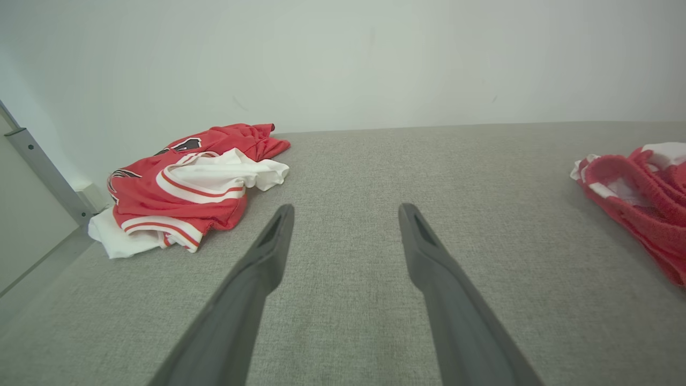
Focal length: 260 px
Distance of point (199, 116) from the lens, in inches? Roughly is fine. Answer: 25 in
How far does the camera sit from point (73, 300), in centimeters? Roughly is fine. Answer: 22 cm
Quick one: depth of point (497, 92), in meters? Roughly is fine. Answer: 0.56 m
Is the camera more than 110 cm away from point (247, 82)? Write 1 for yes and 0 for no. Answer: 0
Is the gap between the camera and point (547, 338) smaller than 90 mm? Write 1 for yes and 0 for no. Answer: 0
